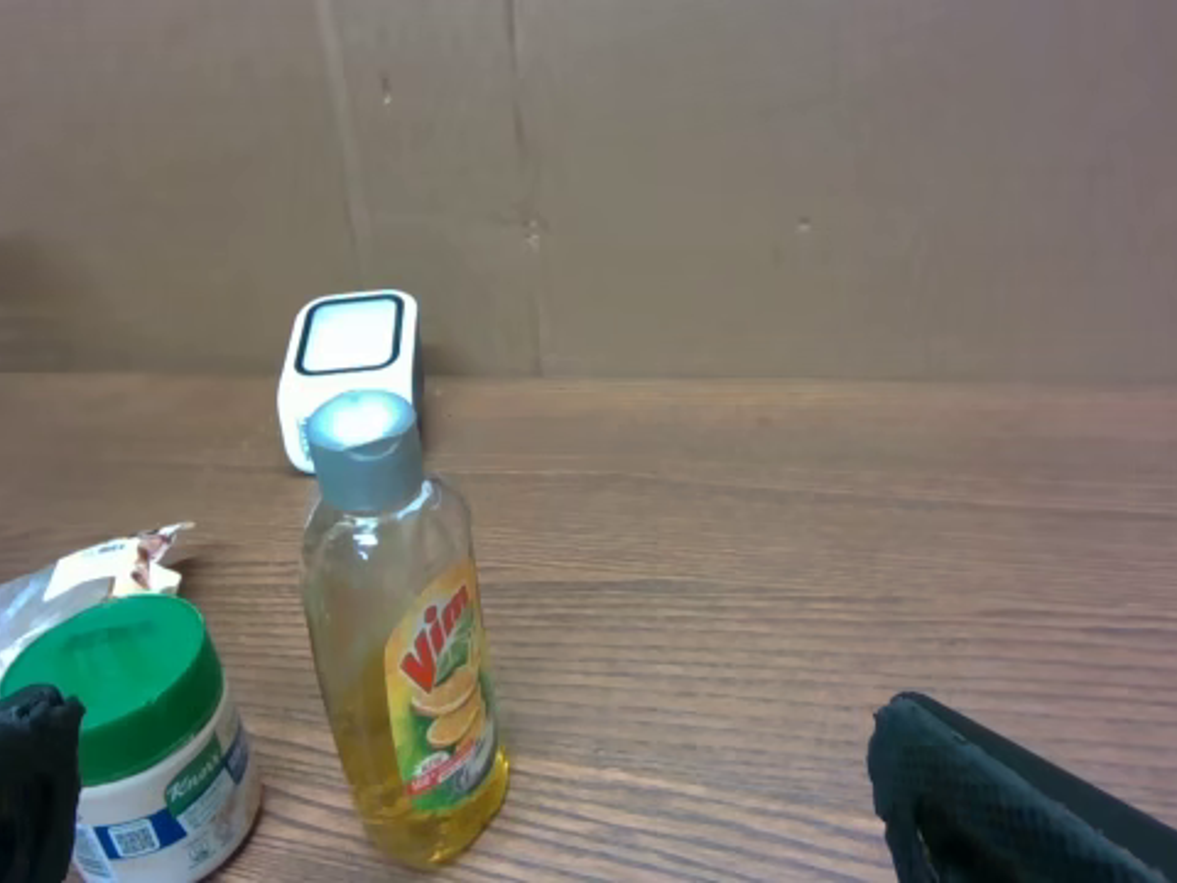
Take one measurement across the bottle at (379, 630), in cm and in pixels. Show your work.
True size ≈ 5.1 cm
Endpoints: (312, 641), (479, 615)
Apparent size = √((479 − 312)² + (641 − 615)²) = 169 px
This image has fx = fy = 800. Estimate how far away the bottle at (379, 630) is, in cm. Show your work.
Depth = focal length × true size ÷ apparent size = 800 × 5.1 ÷ 169 = 24.1 cm
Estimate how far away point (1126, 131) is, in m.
0.47
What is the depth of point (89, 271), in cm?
73.9
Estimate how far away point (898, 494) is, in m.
0.44
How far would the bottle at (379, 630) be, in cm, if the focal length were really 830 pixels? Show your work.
Depth = focal length × true size ÷ apparent size = 830 × 5.1 ÷ 169 = 25.0 cm
